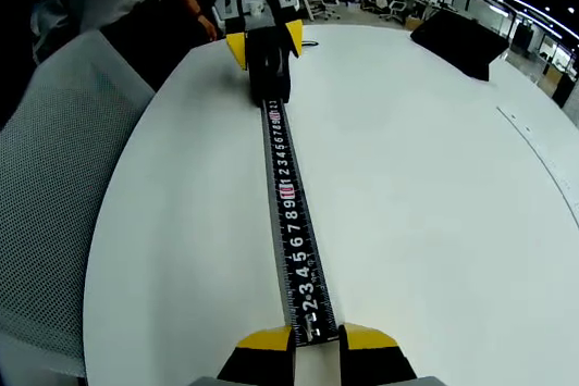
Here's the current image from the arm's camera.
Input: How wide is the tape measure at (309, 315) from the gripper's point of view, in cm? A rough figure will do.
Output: 3 cm, roughly.
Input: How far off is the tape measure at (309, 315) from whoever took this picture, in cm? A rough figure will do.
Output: Maybe 12 cm.
